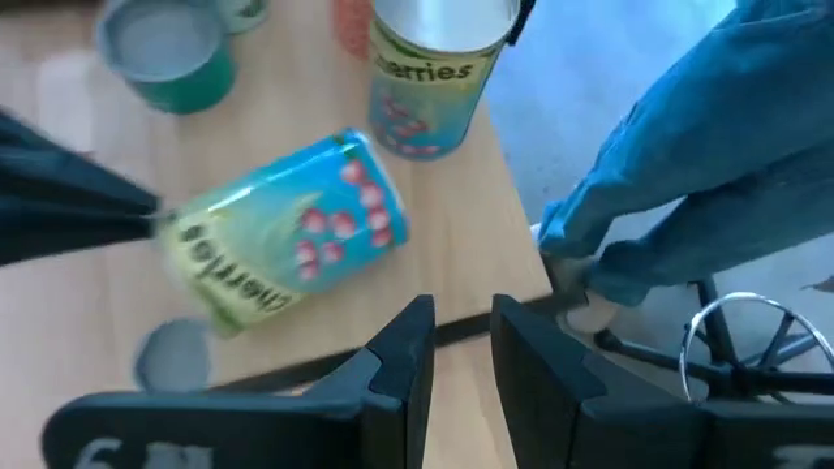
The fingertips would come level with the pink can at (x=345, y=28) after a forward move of 20.0 centimeters.
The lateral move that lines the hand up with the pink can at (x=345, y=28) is 5.8 centimeters to the left.
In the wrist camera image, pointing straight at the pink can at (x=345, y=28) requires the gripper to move up.
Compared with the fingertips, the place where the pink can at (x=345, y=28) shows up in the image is higher.
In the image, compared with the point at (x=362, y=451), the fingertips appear higher.
